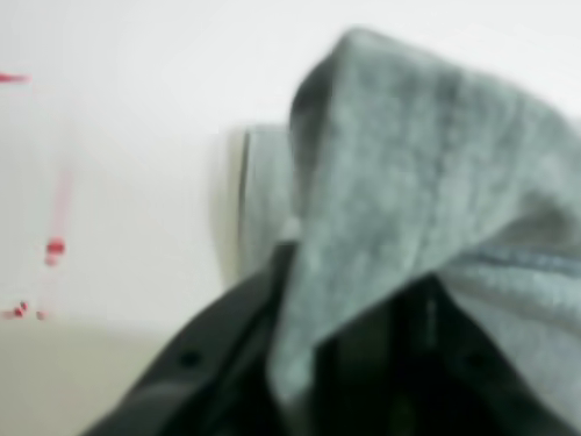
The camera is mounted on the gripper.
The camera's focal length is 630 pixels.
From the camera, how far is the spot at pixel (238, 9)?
Around 43 cm.

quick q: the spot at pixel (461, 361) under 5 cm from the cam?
No.

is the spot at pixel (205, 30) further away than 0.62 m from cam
No.

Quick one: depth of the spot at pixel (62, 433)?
Around 30 cm.

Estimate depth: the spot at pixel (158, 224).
Roughly 36 cm from the viewpoint.

